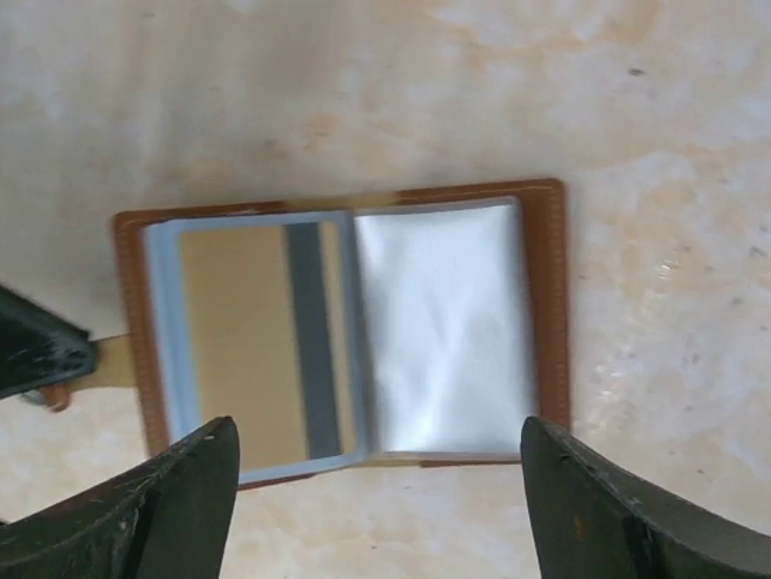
Input: How far apart are the fingertips and the card holder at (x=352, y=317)?
Output: approx. 85 mm
